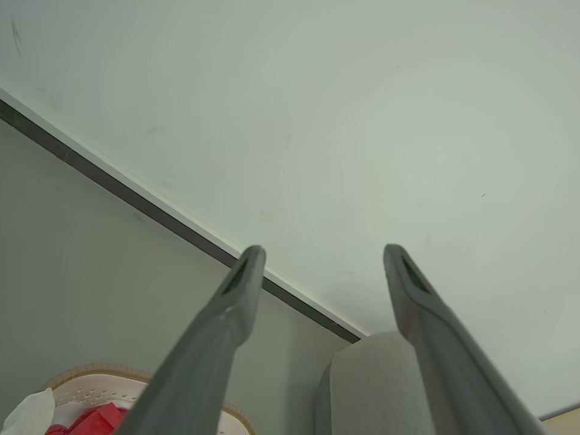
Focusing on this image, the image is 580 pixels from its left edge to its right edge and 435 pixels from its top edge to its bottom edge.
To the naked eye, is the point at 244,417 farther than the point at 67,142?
No

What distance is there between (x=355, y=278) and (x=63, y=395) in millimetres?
662

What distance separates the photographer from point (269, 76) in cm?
55.7

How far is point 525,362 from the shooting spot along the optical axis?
1.02 m

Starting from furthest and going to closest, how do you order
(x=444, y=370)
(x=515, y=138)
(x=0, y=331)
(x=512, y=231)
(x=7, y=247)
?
1. (x=512, y=231)
2. (x=515, y=138)
3. (x=7, y=247)
4. (x=0, y=331)
5. (x=444, y=370)

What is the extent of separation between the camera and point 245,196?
27.59 inches

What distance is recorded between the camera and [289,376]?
0.73 m

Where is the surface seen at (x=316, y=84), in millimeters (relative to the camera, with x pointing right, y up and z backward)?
(50, 249, -558)

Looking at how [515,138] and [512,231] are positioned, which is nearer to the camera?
[515,138]

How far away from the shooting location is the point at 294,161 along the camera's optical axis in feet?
2.12

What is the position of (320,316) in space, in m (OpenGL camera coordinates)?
(0.098, -0.315, -0.920)

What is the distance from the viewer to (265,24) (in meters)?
0.51

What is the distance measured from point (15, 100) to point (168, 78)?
31.1 cm

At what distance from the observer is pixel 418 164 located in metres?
0.63

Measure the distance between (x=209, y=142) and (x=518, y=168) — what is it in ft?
2.23

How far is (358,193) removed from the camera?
0.68m

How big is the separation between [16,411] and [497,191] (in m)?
0.87

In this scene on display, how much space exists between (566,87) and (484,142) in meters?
0.17

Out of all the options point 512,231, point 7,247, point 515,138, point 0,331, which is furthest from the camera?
point 512,231

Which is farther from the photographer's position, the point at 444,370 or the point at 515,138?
the point at 515,138

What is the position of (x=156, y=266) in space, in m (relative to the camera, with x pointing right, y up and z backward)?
(-0.293, -0.108, -0.671)

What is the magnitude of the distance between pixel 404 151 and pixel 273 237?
1.223 ft

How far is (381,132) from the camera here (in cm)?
59.7
